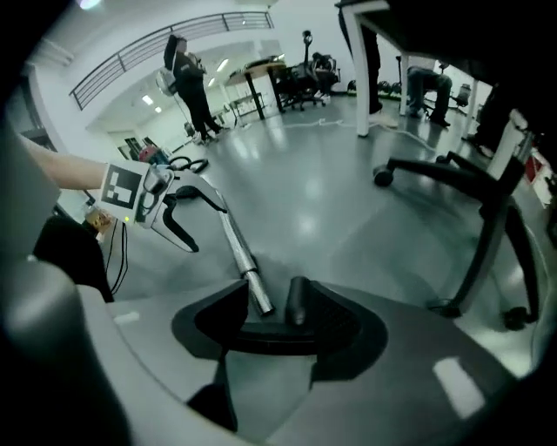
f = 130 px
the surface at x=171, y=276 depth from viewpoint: 14 inches
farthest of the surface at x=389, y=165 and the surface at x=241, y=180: the surface at x=241, y=180
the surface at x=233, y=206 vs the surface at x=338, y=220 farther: the surface at x=233, y=206
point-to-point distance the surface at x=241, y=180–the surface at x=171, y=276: 19 inches
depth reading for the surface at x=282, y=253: 13 inches
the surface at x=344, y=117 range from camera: 38 inches
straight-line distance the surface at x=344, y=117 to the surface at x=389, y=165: 42 inches
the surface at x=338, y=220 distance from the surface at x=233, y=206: 15 inches
